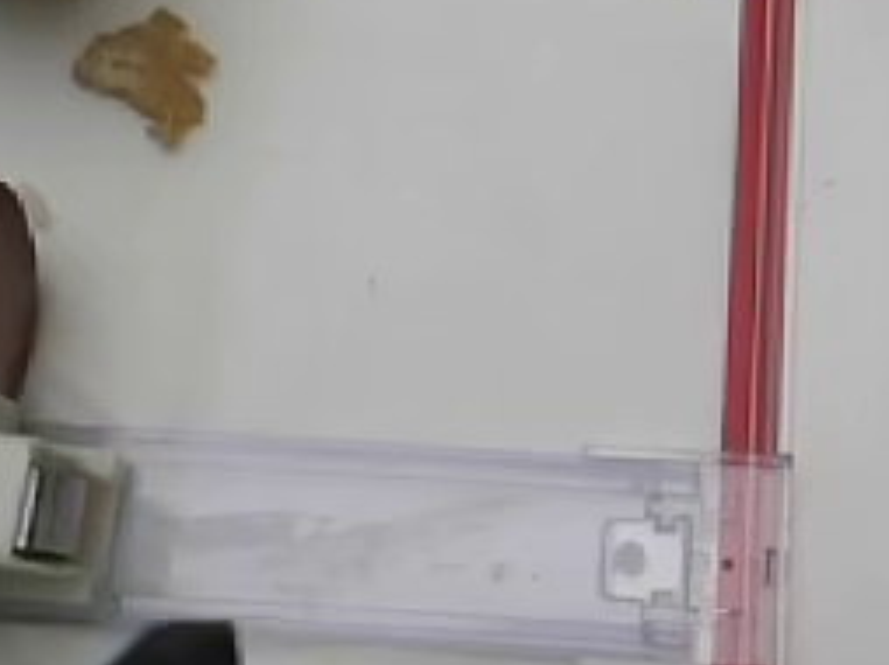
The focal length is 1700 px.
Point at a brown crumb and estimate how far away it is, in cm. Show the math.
Position in the image: (152, 71)
Edges: (104, 31), (205, 106)
Size in pixels = √((205 − 104)² + (106 − 31)²) = 126 px
True size ≈ 2.4 cm
Distance from the camera = focal length × true size ÷ size in pixels = 1700 × 2.4 ÷ 126 = 32.4 cm
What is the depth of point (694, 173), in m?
0.315
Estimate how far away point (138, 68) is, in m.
0.318
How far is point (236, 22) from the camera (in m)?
0.322
